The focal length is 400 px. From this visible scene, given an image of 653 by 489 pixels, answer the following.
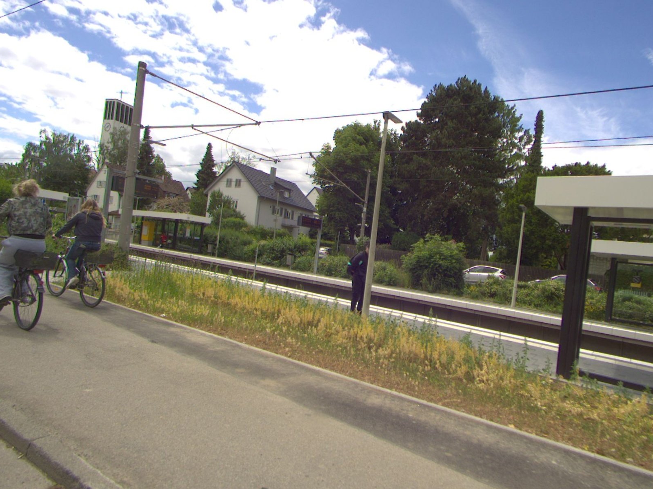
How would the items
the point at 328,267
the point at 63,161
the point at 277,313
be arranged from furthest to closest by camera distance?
the point at 63,161 → the point at 328,267 → the point at 277,313

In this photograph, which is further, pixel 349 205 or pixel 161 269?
pixel 349 205

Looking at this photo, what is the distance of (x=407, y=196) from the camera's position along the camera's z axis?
38507 millimetres

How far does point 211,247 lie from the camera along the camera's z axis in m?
30.4

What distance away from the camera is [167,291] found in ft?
29.7

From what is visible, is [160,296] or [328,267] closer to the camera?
[160,296]

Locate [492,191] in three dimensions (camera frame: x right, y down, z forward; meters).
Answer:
(12.32, -3.77, 29.30)

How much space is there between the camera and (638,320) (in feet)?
46.6

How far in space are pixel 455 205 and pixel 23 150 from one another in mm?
87099

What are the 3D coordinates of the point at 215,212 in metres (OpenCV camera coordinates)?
(-13.04, -3.62, 48.55)

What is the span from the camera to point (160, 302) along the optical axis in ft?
26.0

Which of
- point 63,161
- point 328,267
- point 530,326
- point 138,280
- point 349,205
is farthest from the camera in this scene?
point 63,161

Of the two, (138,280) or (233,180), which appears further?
(233,180)

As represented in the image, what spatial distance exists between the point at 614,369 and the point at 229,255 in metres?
26.1

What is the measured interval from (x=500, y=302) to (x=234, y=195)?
42.8 meters

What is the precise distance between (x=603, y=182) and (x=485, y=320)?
1123cm

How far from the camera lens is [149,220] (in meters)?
38.1

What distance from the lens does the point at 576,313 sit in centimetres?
536

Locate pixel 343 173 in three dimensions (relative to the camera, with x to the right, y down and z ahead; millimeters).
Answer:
(1525, -6192, 36544)

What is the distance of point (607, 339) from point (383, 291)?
8.51m

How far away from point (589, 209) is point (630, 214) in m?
0.71

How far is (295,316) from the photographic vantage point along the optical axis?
702 cm

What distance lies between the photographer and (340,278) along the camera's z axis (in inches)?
894
